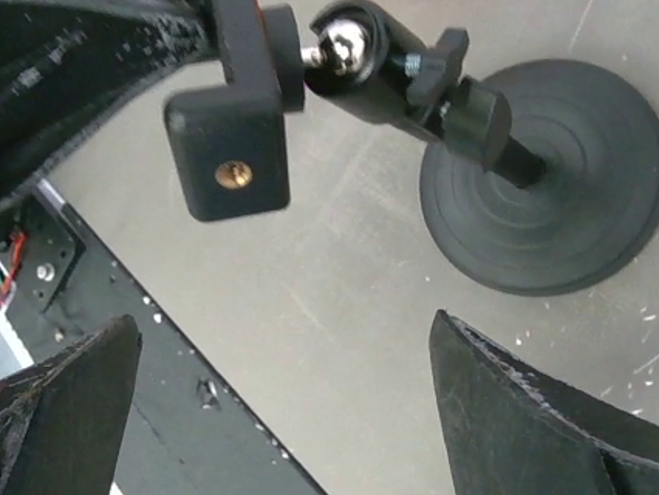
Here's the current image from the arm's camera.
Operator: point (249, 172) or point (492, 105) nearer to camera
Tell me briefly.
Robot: Point (249, 172) sits closer.
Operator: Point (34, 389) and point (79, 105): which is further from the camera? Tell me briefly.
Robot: Point (79, 105) is more distant.
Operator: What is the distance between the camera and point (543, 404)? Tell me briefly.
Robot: Estimated at 9.3 centimeters.
